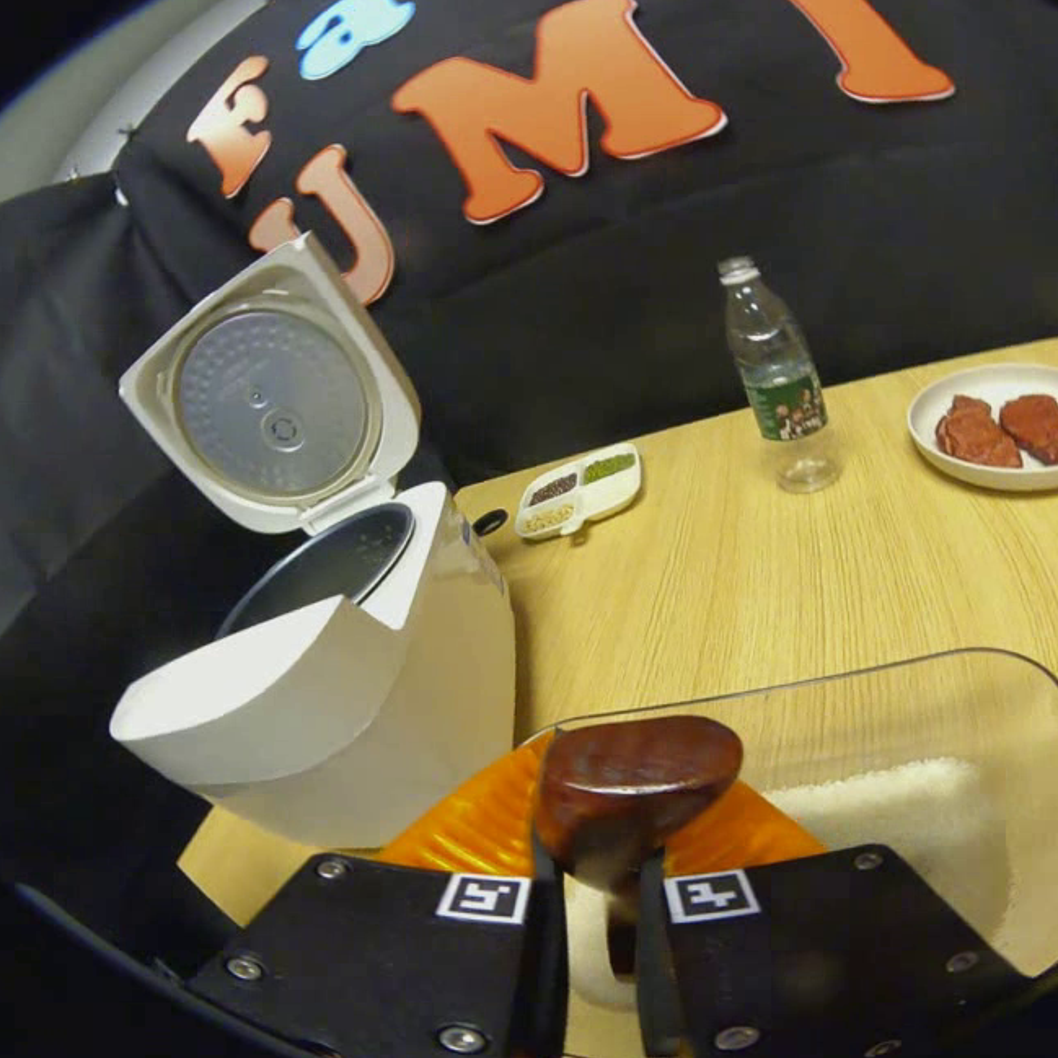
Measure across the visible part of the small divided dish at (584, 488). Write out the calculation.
Real span ≈ 17.6 cm
Edges: (515, 524), (639, 462)
Apparent span = √((639 - 515)² + (524 - 462)²) = 139 px
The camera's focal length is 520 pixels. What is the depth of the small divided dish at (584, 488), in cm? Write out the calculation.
Depth = focal length · real span / apparent span = 520 · 17.6 / 139 = 65.8 cm
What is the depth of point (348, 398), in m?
0.378
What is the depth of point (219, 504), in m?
0.414
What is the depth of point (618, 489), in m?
0.592
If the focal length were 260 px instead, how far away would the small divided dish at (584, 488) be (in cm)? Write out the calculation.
Depth = focal length · real span / apparent span = 260 · 17.6 / 139 = 32.9 cm
